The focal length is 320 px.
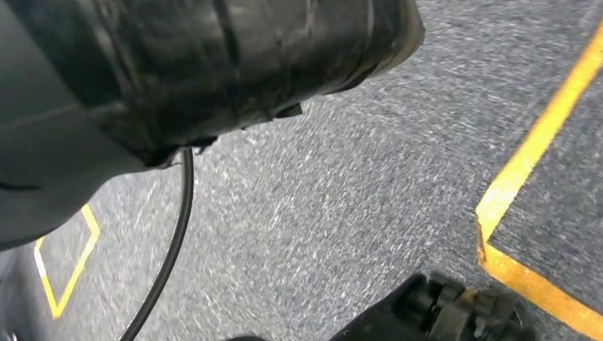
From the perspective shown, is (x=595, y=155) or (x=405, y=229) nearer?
(x=595, y=155)

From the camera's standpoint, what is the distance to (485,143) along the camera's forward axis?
0.26 metres

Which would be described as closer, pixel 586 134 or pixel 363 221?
pixel 586 134

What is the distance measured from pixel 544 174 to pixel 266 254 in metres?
0.31

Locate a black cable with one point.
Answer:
(172, 248)

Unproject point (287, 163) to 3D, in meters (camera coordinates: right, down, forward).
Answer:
(-0.017, -0.009, 0.407)

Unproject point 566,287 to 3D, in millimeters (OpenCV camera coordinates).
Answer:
(177, 78, 208)

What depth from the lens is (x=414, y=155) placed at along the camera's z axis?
0.968 feet

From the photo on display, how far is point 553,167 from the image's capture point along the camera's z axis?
223 millimetres

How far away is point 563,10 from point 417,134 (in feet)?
0.44

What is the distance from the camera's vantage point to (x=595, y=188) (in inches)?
8.10

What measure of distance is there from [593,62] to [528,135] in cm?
6.0

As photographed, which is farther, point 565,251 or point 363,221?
point 363,221

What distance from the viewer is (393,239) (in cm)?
29.9

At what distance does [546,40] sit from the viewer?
0.771 feet

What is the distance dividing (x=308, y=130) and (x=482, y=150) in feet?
0.64

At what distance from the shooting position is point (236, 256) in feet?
1.49

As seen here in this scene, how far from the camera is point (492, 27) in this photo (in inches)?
10.30
